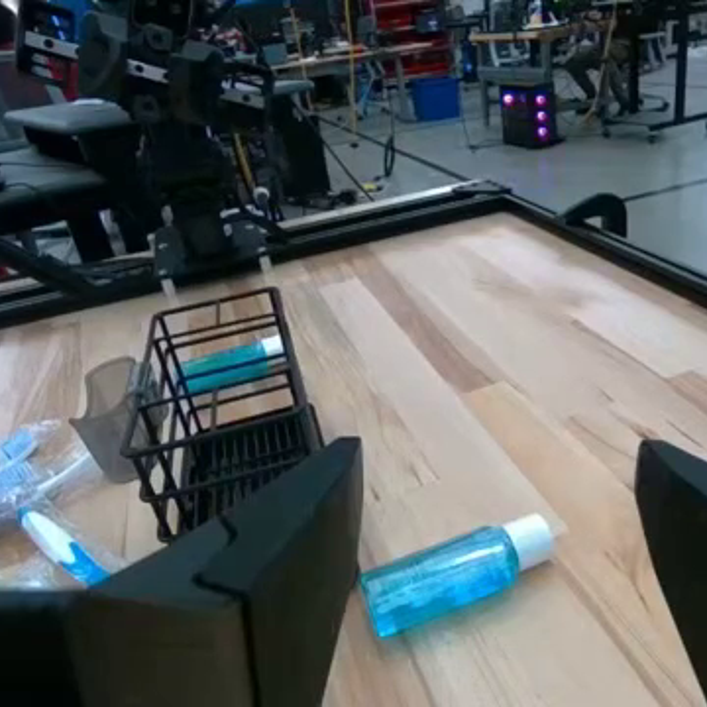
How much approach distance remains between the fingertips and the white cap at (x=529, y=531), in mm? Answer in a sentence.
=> The remaining forward travel before the fingers are even with the white cap at (x=529, y=531) is 156 mm.
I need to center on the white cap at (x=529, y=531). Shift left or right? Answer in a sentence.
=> Relative to the gripper, the white cap at (x=529, y=531) is on the right.
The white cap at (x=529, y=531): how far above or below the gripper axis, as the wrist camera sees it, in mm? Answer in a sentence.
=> On the wrist cam picture, the white cap at (x=529, y=531) is away from where the fingers aim, vertically, by 127 mm down.
